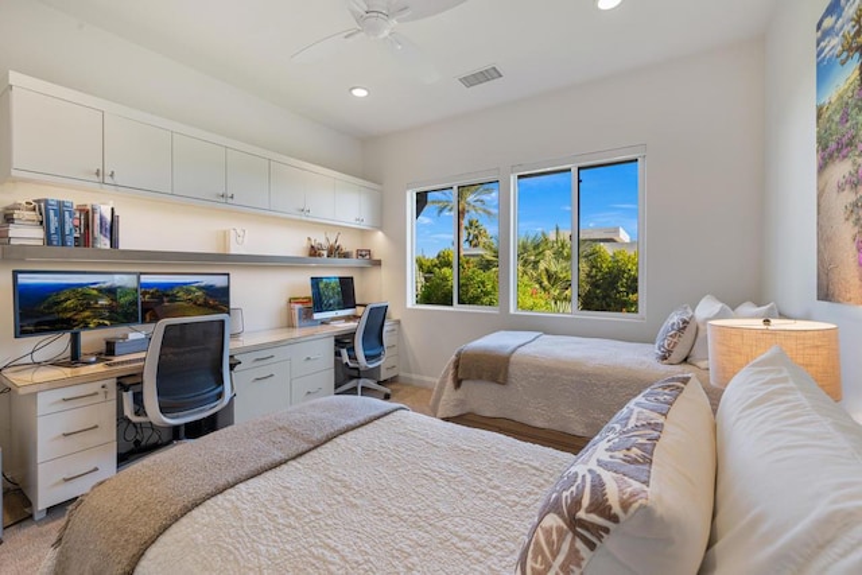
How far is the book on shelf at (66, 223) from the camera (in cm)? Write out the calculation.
Endpoints: (66, 200), (68, 247)
Physical size ~ 28.0 cm
Size in the image = sqrt((68 - 66)**2 + (247 - 200)**2) = 47 px
Focal length ~ 380 px
Depth = focal length * physical size / size in the image = 380 * 28.0 / 47 = 226.4 cm
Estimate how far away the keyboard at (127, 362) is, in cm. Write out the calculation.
Endpoints: (104, 364), (145, 359)
Physical size ~ 25.1 cm
Size in the image = sqrt((145 - 104)**2 + (364 - 359)**2) = 41 px
Depth = focal length * physical size / size in the image = 380 * 25.1 / 41 = 232.6 cm
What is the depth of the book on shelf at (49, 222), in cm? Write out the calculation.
Endpoints: (47, 198), (49, 245)
Physical size ~ 27.7 cm
Size in the image = sqrt((49 - 47)**2 + (245 - 198)**2) = 47 px
Depth = focal length * physical size / size in the image = 380 * 27.7 / 47 = 224.0 cm
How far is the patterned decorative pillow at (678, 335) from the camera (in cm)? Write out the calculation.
Endpoints: (687, 305), (666, 364)
Physical size ~ 39.1 cm
Size in the image = sqrt((687 - 666)**2 + (364 - 305)**2) = 63 px
Depth = focal length * physical size / size in the image = 380 * 39.1 / 63 = 235.8 cm
